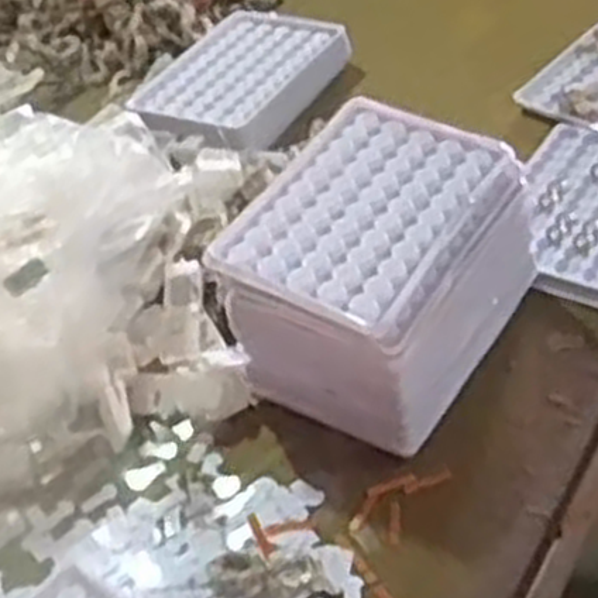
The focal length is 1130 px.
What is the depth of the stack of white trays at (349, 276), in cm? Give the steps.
Edges: (467, 131), (276, 406)
Real size ≈ 16.0 cm
Size in the image = √((467 - 276)² + (406 - 131)²) = 335 px
Distance = focal length · real size / size in the image = 1130 · 16.0 / 335 = 54.0 cm
